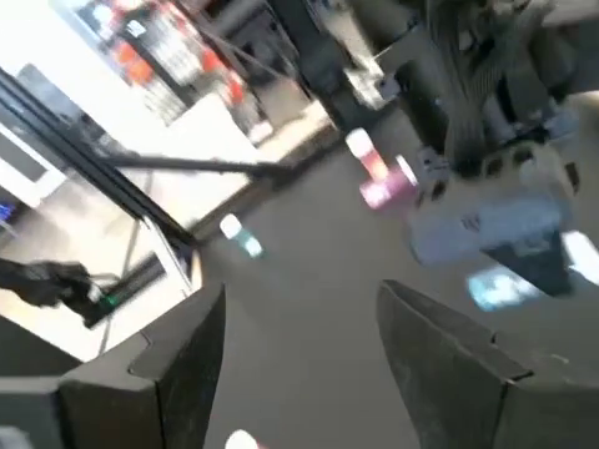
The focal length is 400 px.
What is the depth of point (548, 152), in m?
0.134
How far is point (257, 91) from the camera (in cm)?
364.4
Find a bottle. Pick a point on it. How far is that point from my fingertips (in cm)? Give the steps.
Where the fingertips would meet: at (300, 295), depth ≈ 10.9 cm
Bottle: at (232, 230), depth ≈ 57.1 cm
Forward = object depth - fingertip depth = 57.1 - 10.9 = 46.2 cm
Right of the fingertips ≈ -5.1 cm
Down from the fingertips ≈ -1.4 cm
Total distance = √(forward² + right² + down²) = √(46.2² + (-5.1)² + (-1.4)²) = 46.5 cm
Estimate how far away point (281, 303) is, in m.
0.493
